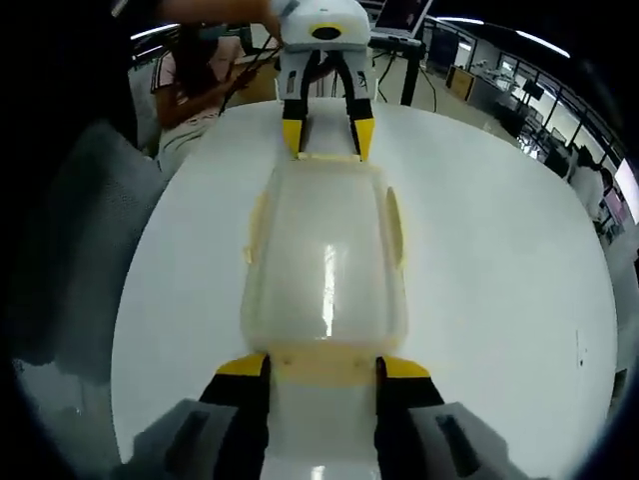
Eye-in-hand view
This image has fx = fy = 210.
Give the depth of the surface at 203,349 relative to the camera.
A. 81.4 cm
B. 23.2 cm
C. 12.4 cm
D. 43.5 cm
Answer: C. 12.4 cm
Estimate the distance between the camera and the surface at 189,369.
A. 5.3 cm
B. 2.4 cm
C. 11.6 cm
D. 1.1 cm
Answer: C. 11.6 cm
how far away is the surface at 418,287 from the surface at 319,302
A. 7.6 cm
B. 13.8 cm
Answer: A. 7.6 cm
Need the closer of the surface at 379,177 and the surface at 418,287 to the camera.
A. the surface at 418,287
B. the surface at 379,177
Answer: A. the surface at 418,287
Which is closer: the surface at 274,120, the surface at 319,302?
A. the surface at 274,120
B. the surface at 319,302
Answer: B. the surface at 319,302
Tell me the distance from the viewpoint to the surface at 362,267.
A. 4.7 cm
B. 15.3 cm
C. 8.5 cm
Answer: B. 15.3 cm
